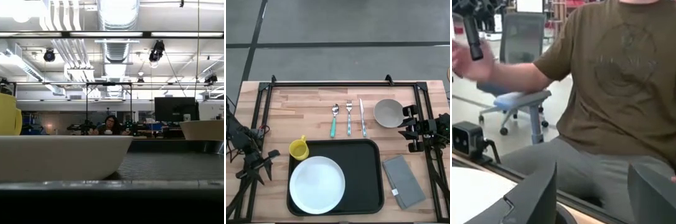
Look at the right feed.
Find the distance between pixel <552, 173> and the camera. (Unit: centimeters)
Approximately 9.2 cm

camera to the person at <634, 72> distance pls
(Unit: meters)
Approximately 0.667 m

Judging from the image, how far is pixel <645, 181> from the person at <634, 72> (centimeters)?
Approximately 61.2 cm

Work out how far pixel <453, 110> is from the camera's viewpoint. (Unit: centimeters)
Approximately 272.0 cm

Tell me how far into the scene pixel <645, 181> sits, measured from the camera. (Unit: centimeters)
Approximately 8.5 cm

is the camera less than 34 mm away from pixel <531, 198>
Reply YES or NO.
NO

